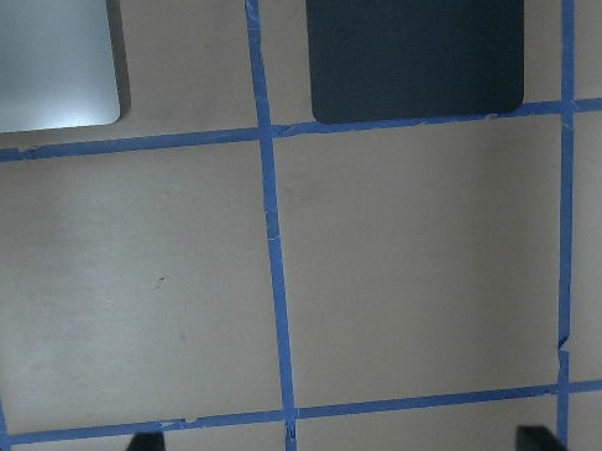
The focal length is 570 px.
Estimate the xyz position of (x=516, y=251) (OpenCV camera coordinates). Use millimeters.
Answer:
(177, 21, 476)

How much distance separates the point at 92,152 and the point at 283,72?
0.528 feet

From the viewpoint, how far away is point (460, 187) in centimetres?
46.4

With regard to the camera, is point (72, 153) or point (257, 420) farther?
point (257, 420)

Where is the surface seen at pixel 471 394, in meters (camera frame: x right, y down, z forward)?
(0.148, 0.147, 0.497)

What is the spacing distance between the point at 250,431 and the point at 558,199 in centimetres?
32.3

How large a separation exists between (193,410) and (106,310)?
113 mm

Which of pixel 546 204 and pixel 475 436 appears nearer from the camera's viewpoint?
pixel 546 204

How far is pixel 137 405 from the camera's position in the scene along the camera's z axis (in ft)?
1.591

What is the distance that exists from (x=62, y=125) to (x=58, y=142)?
0.052 feet

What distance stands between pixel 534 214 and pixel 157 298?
31.5 cm

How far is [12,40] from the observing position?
0.423 meters

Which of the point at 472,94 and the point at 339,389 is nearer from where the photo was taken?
the point at 472,94

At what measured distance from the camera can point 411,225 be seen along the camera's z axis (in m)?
0.468

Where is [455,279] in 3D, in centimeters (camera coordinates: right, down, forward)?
(12.8, 4.5, 47.8)

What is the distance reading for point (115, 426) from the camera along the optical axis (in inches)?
19.19

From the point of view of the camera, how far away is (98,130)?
1.453ft

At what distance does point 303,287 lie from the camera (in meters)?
0.473

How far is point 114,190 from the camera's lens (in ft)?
1.485

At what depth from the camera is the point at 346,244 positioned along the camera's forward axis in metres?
0.469

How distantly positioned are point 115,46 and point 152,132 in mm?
68
